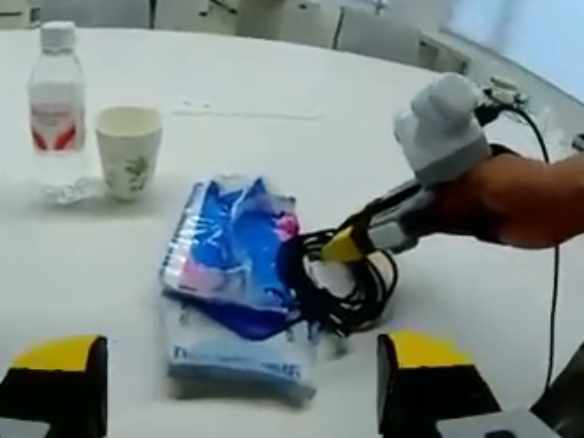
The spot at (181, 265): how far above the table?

0.024m.

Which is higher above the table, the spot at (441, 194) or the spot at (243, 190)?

The spot at (441, 194).

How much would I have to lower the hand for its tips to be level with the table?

0.133m.

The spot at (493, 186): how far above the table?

0.152m.

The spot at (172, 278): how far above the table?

0.023m.

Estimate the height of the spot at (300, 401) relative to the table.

0.000m.

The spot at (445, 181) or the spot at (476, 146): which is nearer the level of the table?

The spot at (445, 181).

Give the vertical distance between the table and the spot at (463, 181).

0.140m.

